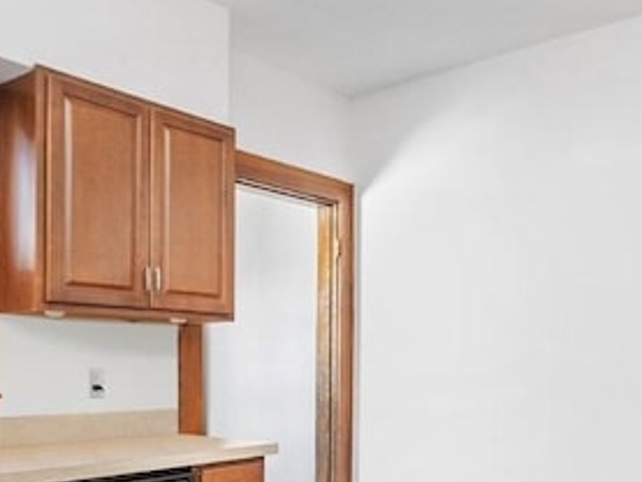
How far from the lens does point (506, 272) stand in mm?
3493

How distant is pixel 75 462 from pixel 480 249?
2079mm

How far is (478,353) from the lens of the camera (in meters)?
3.55

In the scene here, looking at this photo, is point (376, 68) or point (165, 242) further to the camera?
point (376, 68)

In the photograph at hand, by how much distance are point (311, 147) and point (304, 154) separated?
70 mm

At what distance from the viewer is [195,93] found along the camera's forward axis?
10.6ft

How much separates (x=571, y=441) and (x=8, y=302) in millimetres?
2253

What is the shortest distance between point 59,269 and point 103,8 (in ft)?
3.26

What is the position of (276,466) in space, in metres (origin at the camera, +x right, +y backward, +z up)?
(-0.25, -4.31, -1.29)

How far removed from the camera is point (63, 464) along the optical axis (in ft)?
7.32

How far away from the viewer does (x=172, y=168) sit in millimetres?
3001

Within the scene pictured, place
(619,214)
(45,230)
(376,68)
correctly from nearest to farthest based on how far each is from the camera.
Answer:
(45,230)
(619,214)
(376,68)

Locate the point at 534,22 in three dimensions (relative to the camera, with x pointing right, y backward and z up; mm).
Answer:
(928, -3340, 931)

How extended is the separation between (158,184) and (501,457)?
6.24ft

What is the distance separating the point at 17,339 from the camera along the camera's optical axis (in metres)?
2.79

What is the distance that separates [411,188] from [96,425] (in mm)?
1923

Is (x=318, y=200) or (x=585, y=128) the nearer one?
(x=585, y=128)

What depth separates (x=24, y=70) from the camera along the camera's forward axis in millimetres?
2747

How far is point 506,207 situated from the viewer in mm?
3537

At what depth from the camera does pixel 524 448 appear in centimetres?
330

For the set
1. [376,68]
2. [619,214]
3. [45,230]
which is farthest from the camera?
[376,68]

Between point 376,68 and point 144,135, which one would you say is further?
point 376,68

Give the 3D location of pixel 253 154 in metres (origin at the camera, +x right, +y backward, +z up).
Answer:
(-0.30, -3.79, 0.39)
